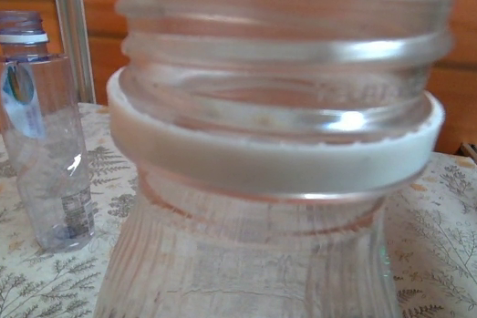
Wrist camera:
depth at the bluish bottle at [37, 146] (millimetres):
257
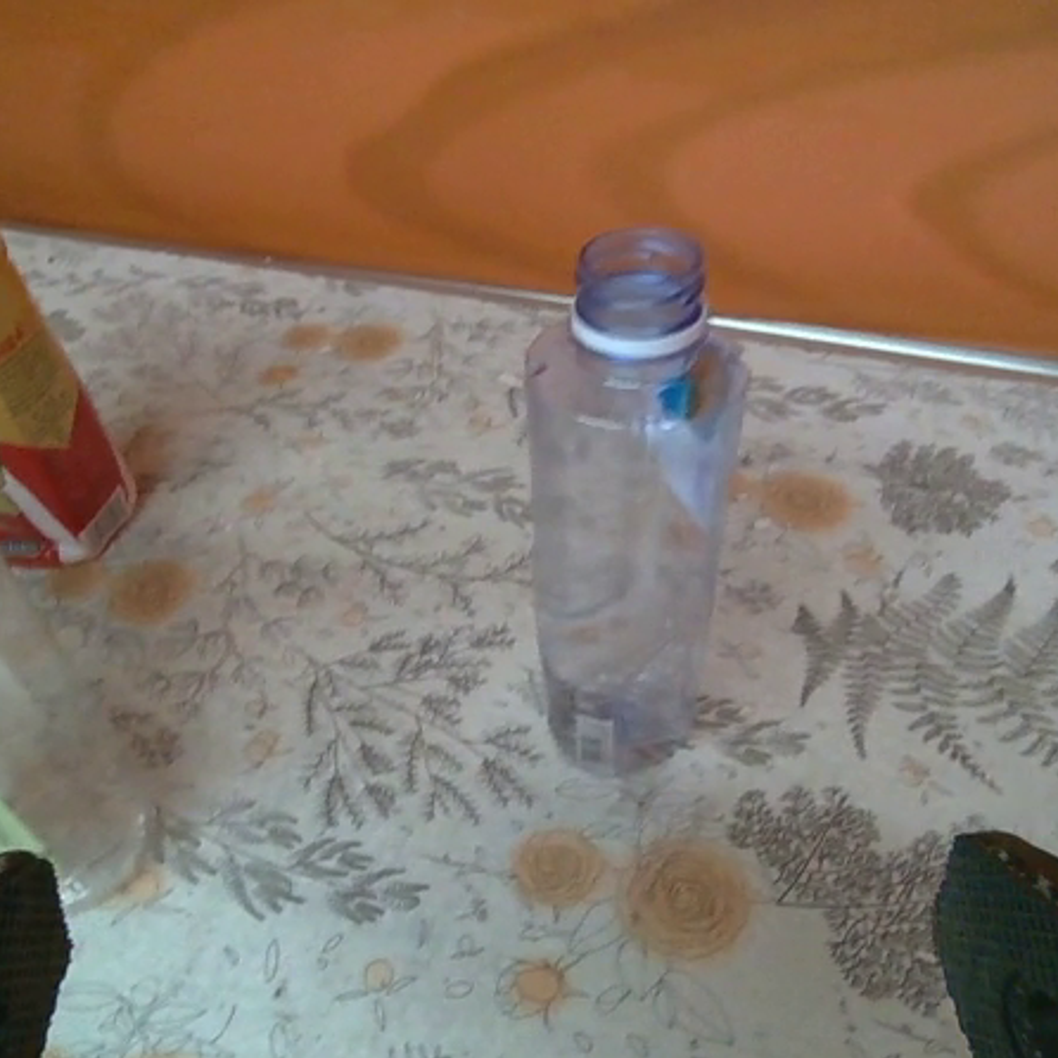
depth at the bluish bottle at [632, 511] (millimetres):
229
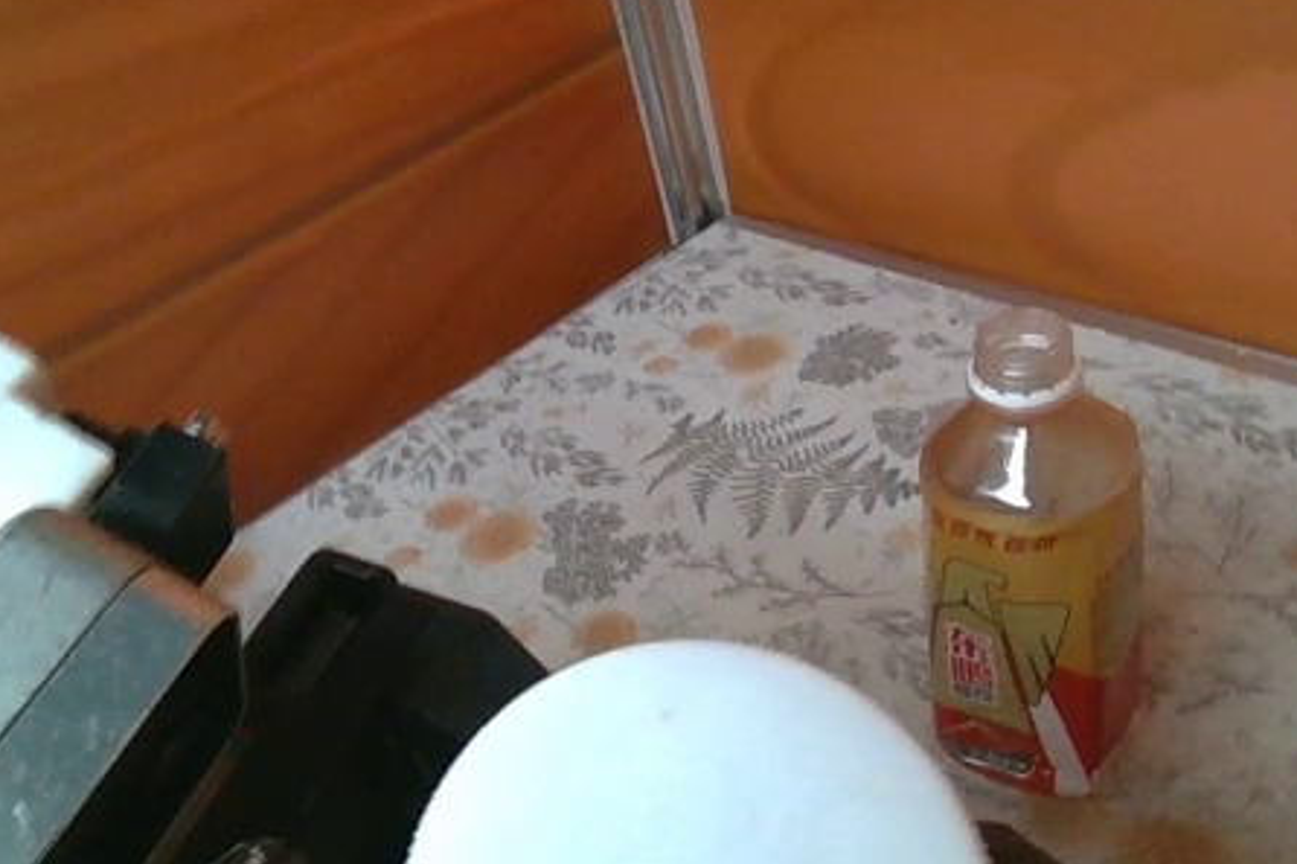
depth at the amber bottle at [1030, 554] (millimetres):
335
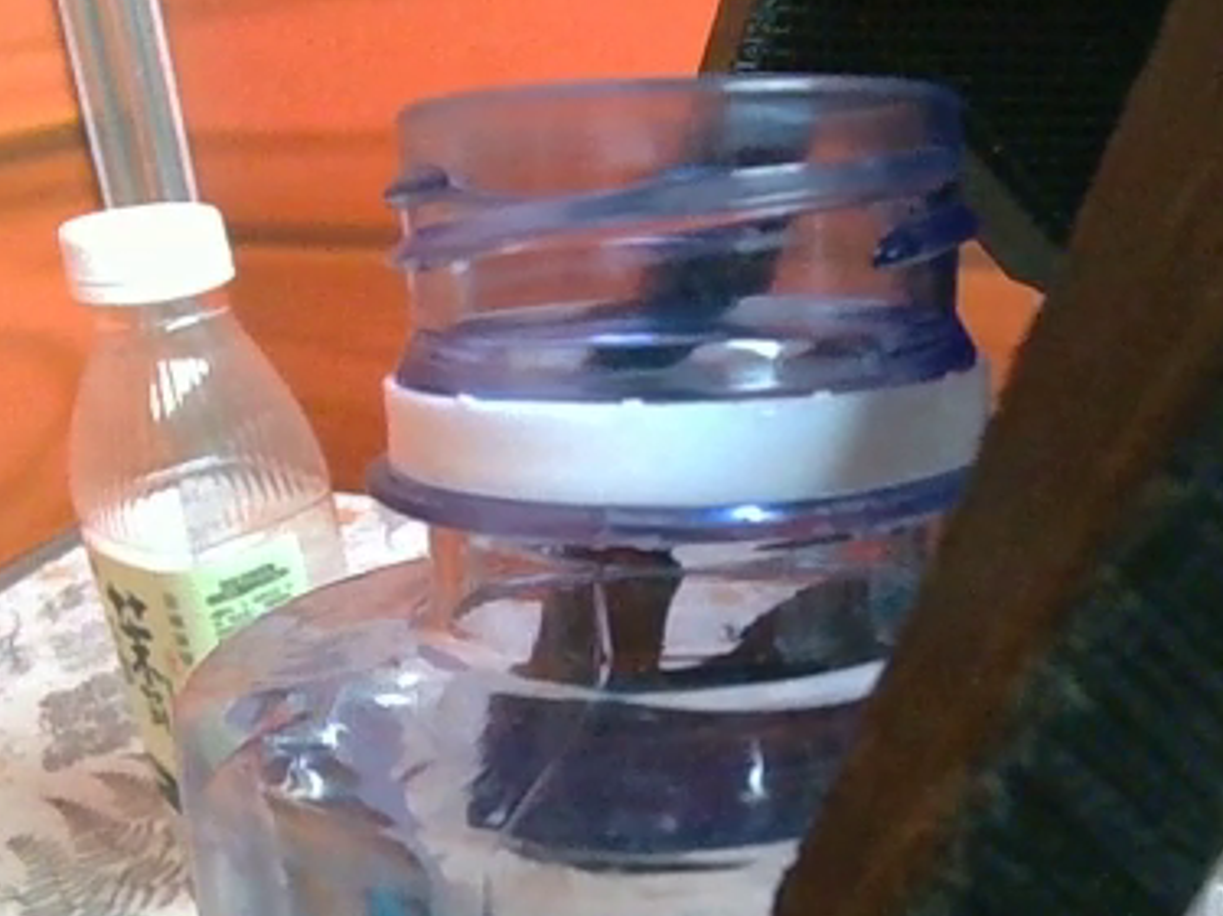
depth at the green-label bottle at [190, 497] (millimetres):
336
